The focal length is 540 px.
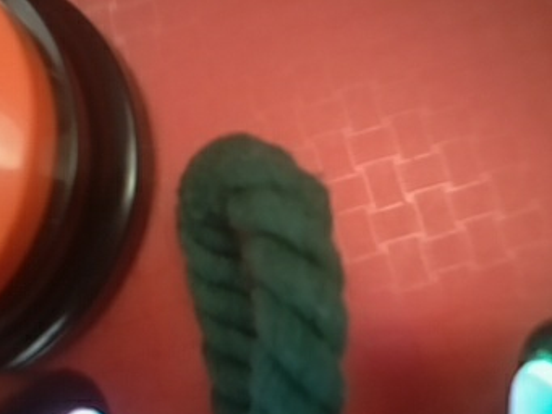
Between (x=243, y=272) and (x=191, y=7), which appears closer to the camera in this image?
(x=243, y=272)

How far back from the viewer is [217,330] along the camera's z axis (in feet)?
0.307

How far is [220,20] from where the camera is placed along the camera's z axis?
11.0 centimetres

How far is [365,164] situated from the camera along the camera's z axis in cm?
10.5

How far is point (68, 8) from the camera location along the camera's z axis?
3.95 inches

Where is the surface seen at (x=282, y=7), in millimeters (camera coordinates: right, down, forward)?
(1, -41, 110)

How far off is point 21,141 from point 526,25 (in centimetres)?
9.8

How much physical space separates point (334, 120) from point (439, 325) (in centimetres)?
4.5

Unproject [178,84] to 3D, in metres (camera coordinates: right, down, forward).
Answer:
(-0.020, -0.024, 0.109)

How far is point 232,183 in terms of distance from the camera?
7.5 cm

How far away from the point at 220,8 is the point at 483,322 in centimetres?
8.2

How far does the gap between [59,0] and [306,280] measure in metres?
0.074

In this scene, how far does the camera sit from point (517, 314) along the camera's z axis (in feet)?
0.326

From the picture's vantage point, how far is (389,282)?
10.1 centimetres

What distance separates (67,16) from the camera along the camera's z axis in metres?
0.097

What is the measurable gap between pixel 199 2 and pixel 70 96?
39mm

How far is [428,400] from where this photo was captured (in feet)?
0.323

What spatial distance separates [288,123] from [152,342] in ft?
0.162

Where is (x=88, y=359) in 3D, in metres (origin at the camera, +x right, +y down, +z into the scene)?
(-0.036, 0.029, 0.102)
